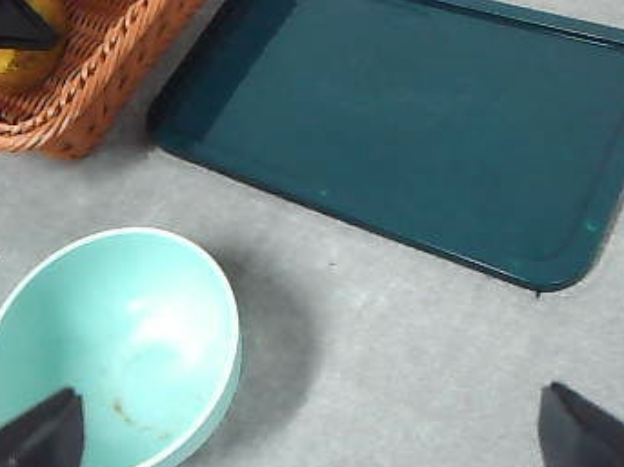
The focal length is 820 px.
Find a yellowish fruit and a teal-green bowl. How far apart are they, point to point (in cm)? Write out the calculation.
Yellowish fruit: pixel (13, 53), depth ~ 48.5 cm
Teal-green bowl: pixel (113, 351), depth ~ 42.0 cm
Gap in the image plane ~ 18.2 cm
Depth gap = 48.5 - 42.0 = 6.5 cm
Straight-line distance = sqrt(gap in the image plane**2 + depth gap**2) = sqrt(18.2**2 + 6.5**2) = 19.3 cm
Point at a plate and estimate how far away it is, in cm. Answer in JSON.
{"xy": [417, 111], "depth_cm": 45.6}
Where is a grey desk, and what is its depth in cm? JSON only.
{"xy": [477, 382], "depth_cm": 37.8}
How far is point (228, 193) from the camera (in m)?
0.460
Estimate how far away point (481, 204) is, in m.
0.418
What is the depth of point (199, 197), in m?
0.462
